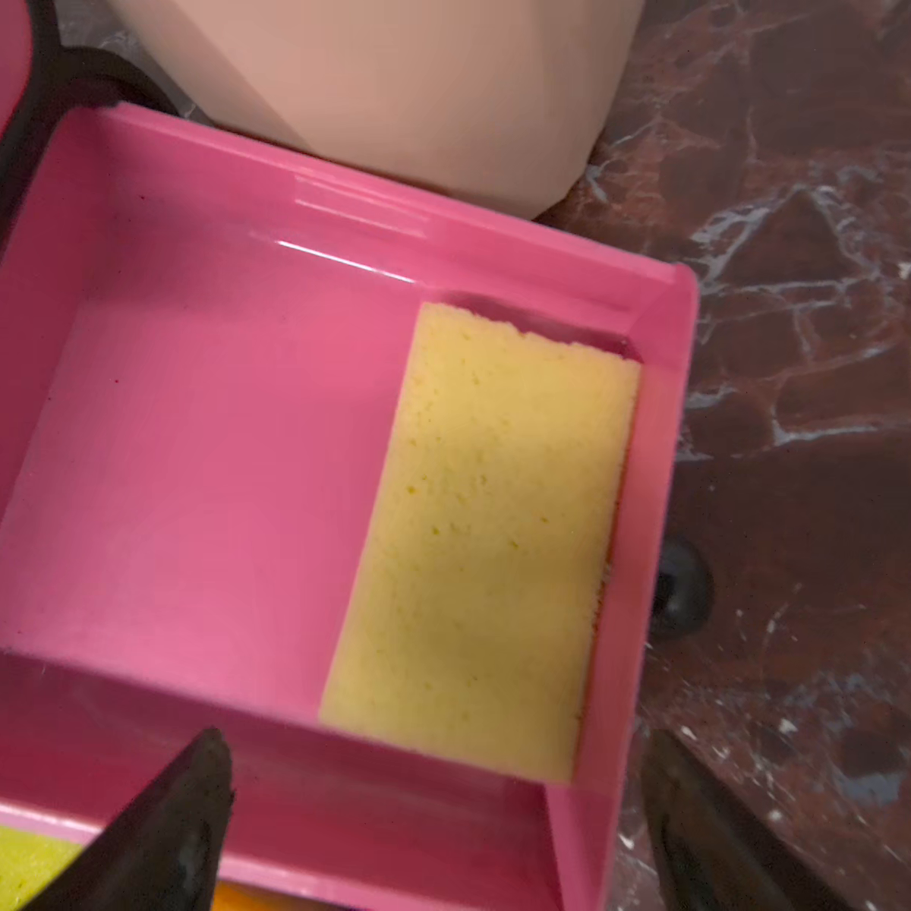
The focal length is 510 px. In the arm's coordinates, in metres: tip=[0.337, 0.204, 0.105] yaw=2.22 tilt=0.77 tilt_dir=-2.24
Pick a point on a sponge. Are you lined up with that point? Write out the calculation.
Sponge: at (458, 669)
Where the gripper would land if it went straight down: (473, 710)
Gap right in the picture ≈ -0.004 m
Gap up in the picture ≈ 0.010 m
Picture right, in the arm's axes = (cos(yaw), sin(yaw)) = (cos(2.22), sin(2.22)) = (-0.605, 0.797)
Picture up, in the arm's axes = (-sin(yaw), cos(yaw)) = (-0.797, -0.605)
Move = gap right * picture right + gap up * picture up = -0.004 * (-0.605, 0.797) + 0.010 * (-0.797, -0.605) = (-0.006, -0.009) m
Goal = tip + move = (0.337, 0.204) + (-0.006, -0.009) = (0.331, 0.195) m
Distance to move = sqrt((-0.006)^2 + (-0.009)^2) = 0.011 m
Lined up (within 0.02 m)? 0.011 < 0.02, so yes
